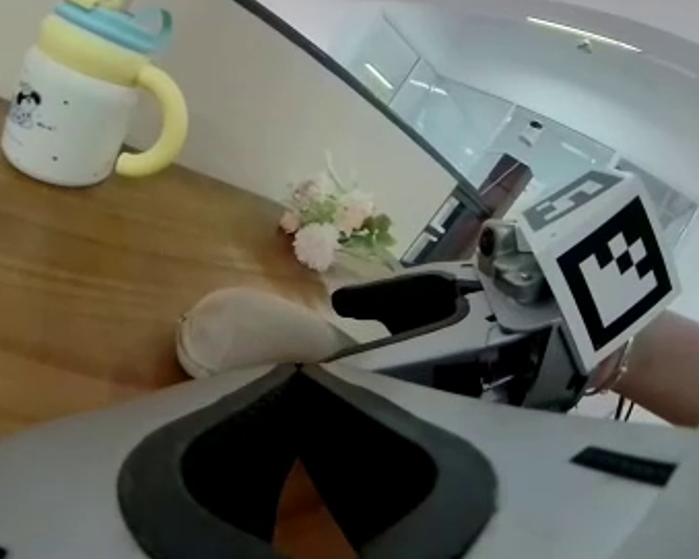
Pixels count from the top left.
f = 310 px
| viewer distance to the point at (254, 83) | 0.40m |
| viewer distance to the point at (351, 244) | 0.44m |
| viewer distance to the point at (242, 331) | 0.18m |
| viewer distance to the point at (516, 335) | 0.14m |
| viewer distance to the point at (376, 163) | 0.67m |
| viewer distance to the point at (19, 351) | 0.11m |
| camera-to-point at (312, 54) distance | 0.42m |
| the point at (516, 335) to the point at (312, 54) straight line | 0.50m |
